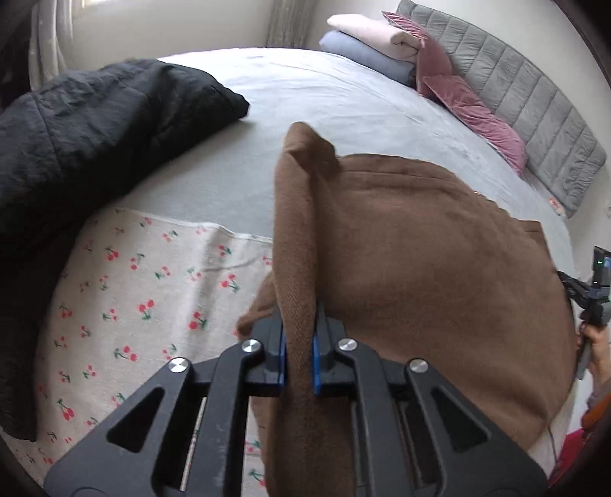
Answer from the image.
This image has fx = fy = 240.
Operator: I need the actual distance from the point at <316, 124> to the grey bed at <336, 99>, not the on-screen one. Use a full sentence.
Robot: The point at <316, 124> and the grey bed at <336, 99> are 0.180m apart.
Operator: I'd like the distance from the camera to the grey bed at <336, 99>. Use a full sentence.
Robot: The camera sees the grey bed at <336, 99> at a depth of 0.464m.
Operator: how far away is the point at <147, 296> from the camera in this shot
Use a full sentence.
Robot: The camera sees the point at <147, 296> at a depth of 0.150m.
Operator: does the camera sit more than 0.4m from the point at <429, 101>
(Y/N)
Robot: Y.
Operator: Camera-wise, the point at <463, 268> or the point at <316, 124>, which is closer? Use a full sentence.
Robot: Between the point at <463, 268> and the point at <316, 124>, the one that comes first in depth is the point at <463, 268>.
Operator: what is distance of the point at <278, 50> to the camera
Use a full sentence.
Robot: From the viewpoint of this photo, the point at <278, 50> is 0.778m away.
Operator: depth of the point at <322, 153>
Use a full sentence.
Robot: Looking through the camera, the point at <322, 153> is about 0.198m away.
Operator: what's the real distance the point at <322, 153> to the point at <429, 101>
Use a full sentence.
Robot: The point at <322, 153> and the point at <429, 101> are 1.022m apart.
